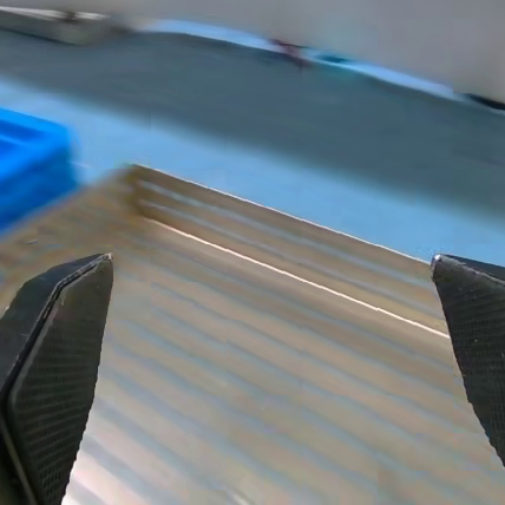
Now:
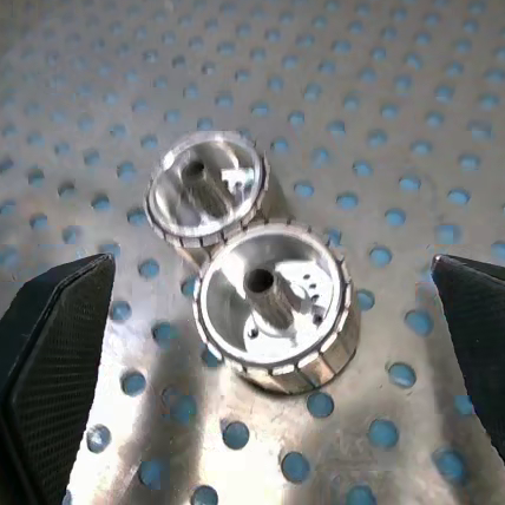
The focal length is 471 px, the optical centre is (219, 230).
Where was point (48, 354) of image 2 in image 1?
on the gripper
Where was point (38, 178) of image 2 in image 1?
out of view
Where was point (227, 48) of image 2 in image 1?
[282, 484]
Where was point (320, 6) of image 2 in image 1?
[383, 431]
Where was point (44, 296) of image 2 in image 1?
on the gripper
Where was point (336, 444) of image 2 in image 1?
out of view
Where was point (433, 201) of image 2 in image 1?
out of view
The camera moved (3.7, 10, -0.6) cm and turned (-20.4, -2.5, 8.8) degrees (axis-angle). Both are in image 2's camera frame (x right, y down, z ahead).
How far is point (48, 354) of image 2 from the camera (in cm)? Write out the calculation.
Same point in image 1: it moves with the camera, so can't triangulate
Depth ~ 6.8 cm
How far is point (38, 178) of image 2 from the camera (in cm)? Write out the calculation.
Same point in image 1: out of view, so can't triangulate
Depth ~ 16.8 cm
